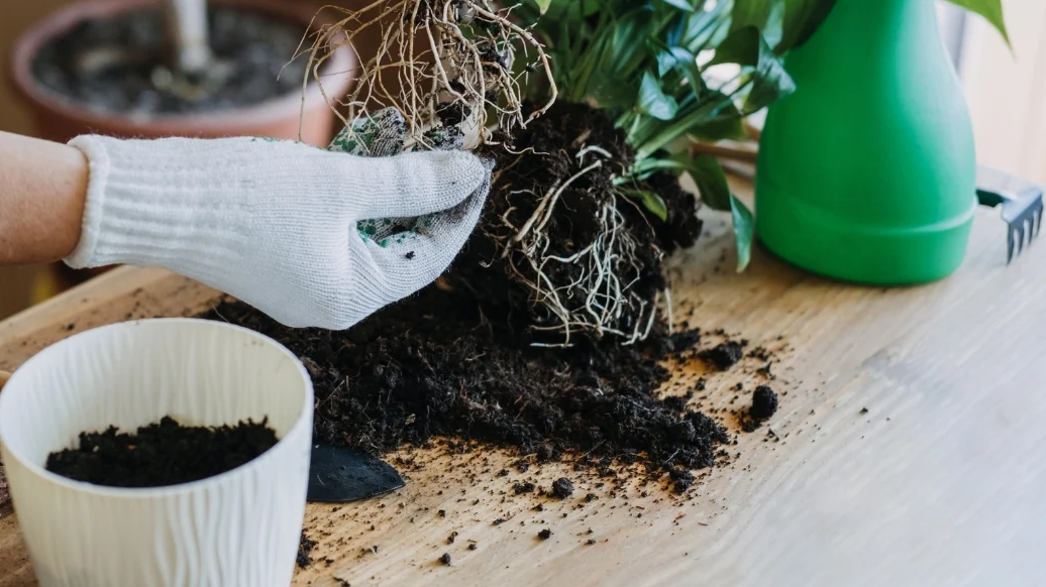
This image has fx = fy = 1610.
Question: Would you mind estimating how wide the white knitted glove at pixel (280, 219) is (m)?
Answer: 0.087

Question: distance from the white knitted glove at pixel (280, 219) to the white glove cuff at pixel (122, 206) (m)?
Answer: 0.079

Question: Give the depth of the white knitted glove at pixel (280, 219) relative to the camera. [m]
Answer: 0.789

